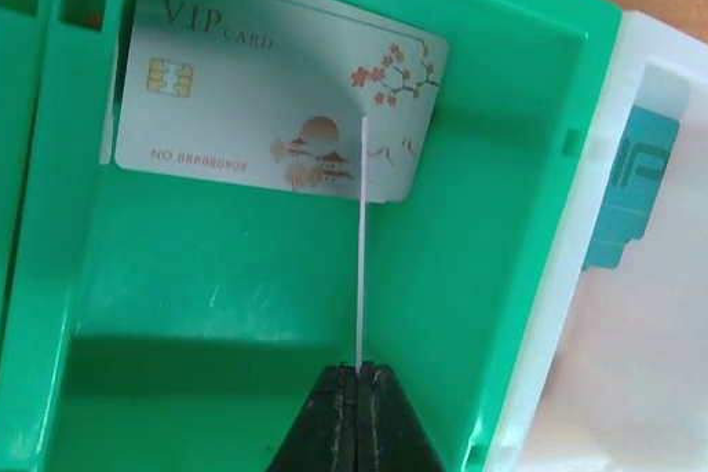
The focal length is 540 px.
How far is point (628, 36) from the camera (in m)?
0.13
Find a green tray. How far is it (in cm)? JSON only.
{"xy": [148, 397], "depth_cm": 18.9}
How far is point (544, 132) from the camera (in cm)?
13.8
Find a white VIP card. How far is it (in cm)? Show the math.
Position in the image: (250, 90)
Opposite edges: (128, 65), (412, 104)
Apparent span = √((412 - 128)² + (104 - 65)²) = 287 px
True span ≈ 8.6 cm
Depth = focal length · true span / apparent span = 540 · 8.6 / 287 = 16.2 cm
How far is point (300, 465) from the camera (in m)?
0.06
